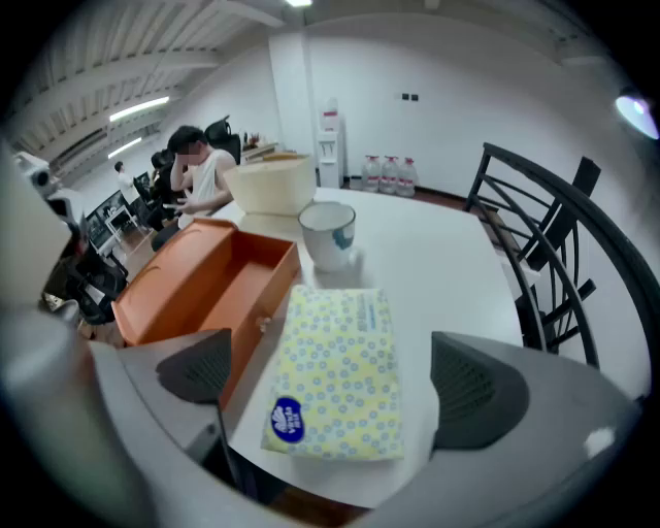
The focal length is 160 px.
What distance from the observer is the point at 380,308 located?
0.181 m

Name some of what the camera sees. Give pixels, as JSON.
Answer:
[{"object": "pack", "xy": [337, 366]}]

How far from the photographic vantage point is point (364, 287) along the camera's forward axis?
21.8 centimetres

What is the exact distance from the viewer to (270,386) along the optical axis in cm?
13.6
